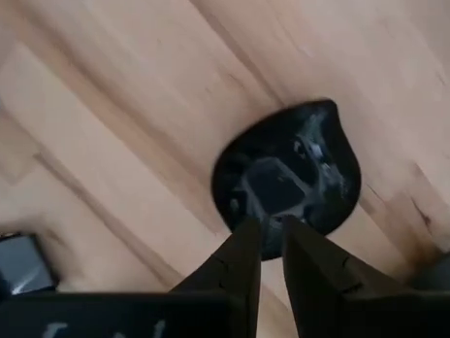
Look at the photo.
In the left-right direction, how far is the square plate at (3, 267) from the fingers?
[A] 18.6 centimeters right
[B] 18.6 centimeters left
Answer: B
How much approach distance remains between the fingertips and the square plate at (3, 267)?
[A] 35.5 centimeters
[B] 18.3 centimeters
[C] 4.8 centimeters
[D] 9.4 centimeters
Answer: D
